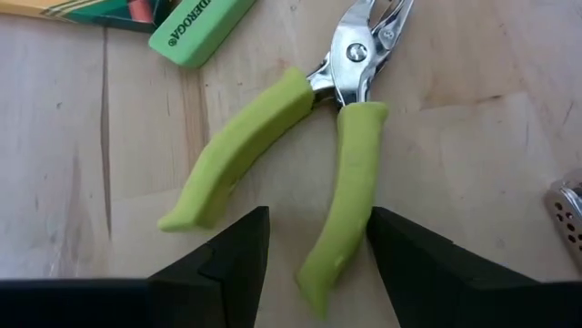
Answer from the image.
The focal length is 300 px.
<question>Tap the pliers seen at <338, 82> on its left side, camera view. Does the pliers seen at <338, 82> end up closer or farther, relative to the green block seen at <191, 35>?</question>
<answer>farther</answer>
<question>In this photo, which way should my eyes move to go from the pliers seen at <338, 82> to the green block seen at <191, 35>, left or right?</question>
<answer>left</answer>
